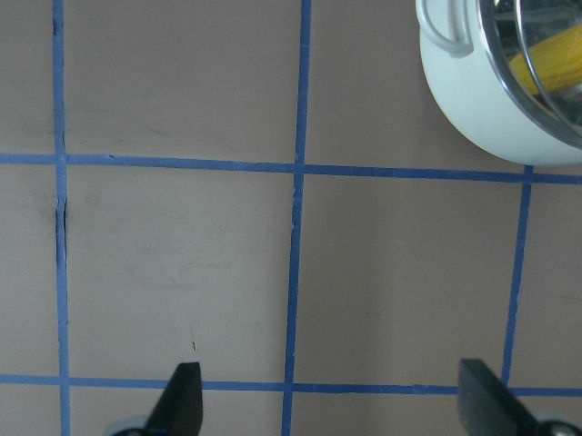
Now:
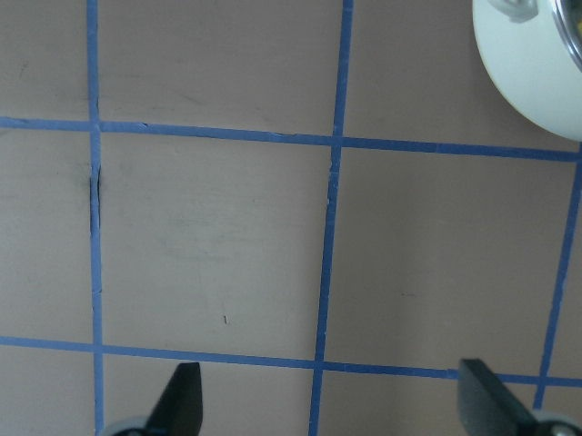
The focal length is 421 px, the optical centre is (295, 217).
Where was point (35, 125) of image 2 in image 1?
[0, 159]
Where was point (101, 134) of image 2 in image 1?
[67, 167]
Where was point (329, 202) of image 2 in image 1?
[294, 226]
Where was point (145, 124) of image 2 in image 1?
[111, 156]
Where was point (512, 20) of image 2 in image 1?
[452, 56]
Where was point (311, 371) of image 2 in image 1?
[281, 393]
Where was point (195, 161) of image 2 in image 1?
[161, 190]
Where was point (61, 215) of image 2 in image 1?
[26, 247]
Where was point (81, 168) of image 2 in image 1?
[47, 200]
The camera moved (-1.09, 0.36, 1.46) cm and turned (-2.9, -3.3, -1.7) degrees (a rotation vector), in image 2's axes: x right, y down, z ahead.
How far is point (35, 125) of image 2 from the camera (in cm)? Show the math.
In image 1: (0, 159)
Lens distortion: small
With the camera's turn undone = (0, 159) rotated by (2.9, 3.3, 1.7) degrees = (35, 132)
Disparity in y = 132 - 125 = 7 px, too small to triangulate
Depth ~ 41.7 cm
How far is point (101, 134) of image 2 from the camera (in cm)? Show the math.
In image 1: (67, 167)
Lens distortion: small
With the camera's turn undone = (67, 167) rotated by (2.9, 3.3, 1.7) degrees = (98, 141)
Disparity in y = 141 - 134 = 7 px, too small to triangulate
Depth ~ 41.7 cm
